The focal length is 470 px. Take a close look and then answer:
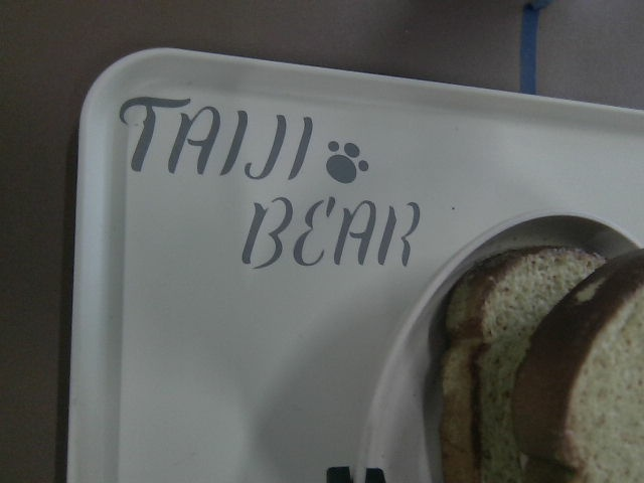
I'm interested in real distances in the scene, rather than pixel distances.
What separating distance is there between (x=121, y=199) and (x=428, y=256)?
0.458 feet

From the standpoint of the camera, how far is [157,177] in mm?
196

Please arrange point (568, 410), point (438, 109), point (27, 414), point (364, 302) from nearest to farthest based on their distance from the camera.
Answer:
1. point (568, 410)
2. point (27, 414)
3. point (364, 302)
4. point (438, 109)

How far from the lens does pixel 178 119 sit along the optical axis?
200 millimetres

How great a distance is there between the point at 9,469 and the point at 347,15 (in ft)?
0.79

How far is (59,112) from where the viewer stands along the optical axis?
0.19m

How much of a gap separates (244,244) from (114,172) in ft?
0.20

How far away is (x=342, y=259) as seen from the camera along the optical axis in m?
0.21

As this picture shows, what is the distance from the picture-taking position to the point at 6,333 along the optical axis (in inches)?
6.92

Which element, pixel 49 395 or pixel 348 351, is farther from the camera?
pixel 348 351

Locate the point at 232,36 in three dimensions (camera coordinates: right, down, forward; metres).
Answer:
(-0.040, -0.094, 0.211)

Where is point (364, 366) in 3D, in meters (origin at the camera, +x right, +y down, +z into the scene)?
(0.019, 0.055, 0.211)

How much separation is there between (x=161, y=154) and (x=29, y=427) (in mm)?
117

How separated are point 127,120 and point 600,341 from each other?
0.19 m

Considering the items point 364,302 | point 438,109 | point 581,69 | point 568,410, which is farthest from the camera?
point 581,69

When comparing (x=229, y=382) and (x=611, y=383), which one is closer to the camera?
(x=611, y=383)

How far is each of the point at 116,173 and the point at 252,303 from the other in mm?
77

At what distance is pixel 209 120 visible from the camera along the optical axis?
20.4 cm

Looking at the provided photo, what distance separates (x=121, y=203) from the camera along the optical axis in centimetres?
19.0

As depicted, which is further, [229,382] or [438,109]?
[438,109]

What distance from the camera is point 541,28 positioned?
0.26 metres

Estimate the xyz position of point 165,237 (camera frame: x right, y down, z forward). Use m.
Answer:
(-0.065, -0.003, 0.194)

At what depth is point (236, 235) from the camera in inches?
7.97
